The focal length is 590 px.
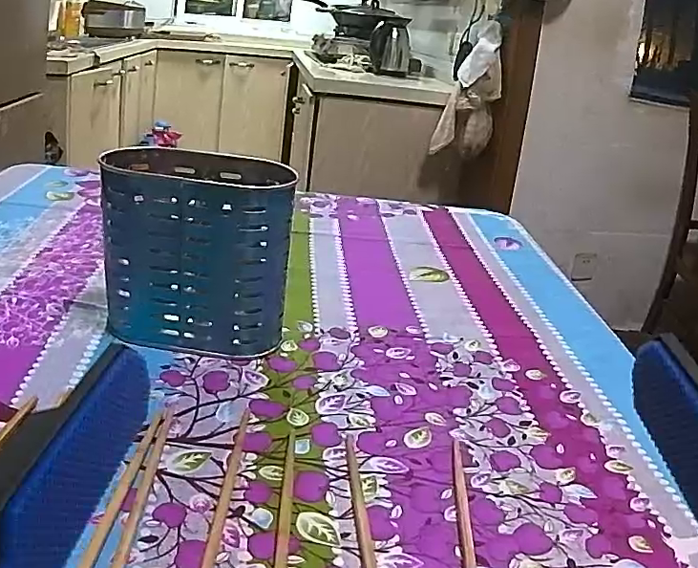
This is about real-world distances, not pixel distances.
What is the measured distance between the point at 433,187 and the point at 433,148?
0.20 metres

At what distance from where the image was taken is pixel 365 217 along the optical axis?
779 mm

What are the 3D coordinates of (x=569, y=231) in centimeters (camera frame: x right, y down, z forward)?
(69.4, -15.2, 175.6)

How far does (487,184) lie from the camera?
174.3cm

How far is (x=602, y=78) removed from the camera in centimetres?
155.4

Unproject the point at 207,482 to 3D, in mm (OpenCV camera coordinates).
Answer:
(-85, 120, 332)

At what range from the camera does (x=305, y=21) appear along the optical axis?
3.39 metres

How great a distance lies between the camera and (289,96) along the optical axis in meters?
2.94

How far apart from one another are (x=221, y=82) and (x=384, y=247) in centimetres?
263.7

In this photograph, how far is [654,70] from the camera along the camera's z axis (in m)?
1.64

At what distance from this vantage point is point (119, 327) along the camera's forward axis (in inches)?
17.64

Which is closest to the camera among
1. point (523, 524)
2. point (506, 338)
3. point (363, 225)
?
point (523, 524)

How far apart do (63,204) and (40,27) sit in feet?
2.53

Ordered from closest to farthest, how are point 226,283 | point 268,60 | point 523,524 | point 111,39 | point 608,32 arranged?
1. point 523,524
2. point 226,283
3. point 608,32
4. point 111,39
5. point 268,60

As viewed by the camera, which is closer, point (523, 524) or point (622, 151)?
point (523, 524)

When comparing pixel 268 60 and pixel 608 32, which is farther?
pixel 268 60

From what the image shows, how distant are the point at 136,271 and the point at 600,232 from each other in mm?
1678

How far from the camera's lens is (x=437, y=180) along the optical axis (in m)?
1.92

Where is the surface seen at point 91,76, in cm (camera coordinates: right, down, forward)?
(-92.8, -69.6, 183.7)

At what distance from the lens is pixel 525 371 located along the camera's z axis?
1.573ft

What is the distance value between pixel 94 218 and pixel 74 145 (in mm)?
1331

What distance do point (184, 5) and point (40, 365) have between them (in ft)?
11.37

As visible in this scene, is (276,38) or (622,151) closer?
(622,151)
